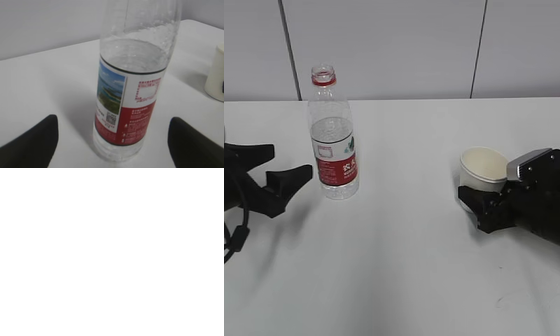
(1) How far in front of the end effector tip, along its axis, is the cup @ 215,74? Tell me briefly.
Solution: Still 9 inches.
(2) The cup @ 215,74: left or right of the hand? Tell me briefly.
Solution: Going by the photo, right.
